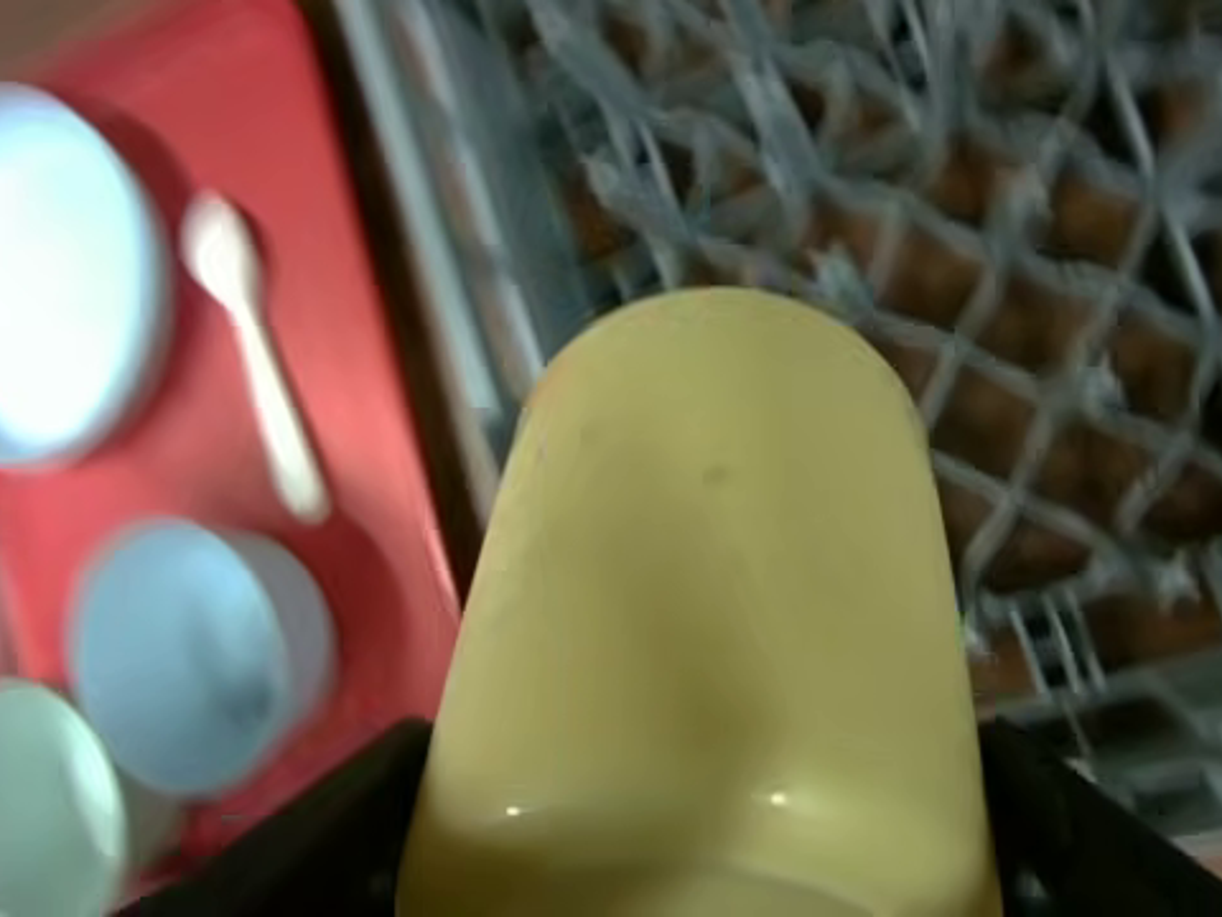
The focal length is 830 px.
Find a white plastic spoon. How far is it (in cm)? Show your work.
Position in the image: (220, 253)
Edge pixels: (196, 194), (325, 516)
Size in the image = √((325 - 196)² + (516 - 194)²) = 347 px
Physical size ≈ 16.8 cm
Distance from the camera = focal length · physical size / size in the image = 830 · 16.8 / 347 = 40.2 cm
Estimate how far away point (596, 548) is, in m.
0.084
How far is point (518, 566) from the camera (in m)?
0.089
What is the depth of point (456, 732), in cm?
7.9
